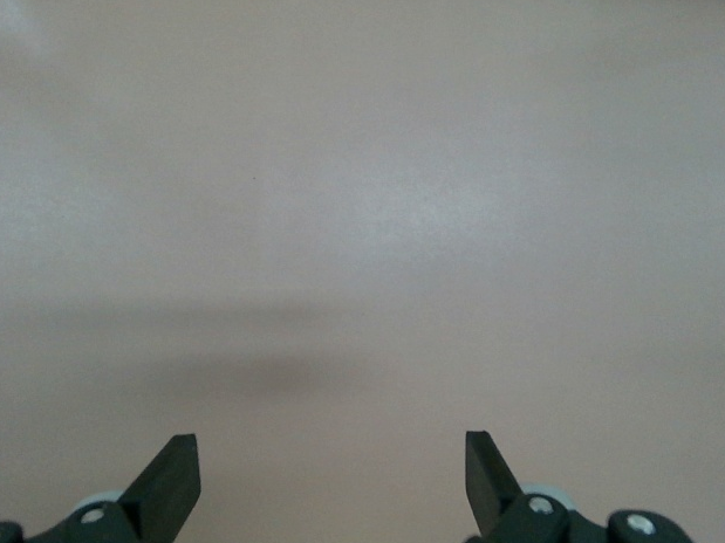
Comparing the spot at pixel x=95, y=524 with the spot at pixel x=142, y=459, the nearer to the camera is the spot at pixel x=95, y=524.
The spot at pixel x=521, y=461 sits 24.3 in from the camera.
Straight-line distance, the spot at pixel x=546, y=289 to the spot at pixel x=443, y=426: 9.1 in.
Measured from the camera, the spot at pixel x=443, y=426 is 24.1 in away.
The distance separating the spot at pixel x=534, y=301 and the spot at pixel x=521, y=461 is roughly 8.7 in.
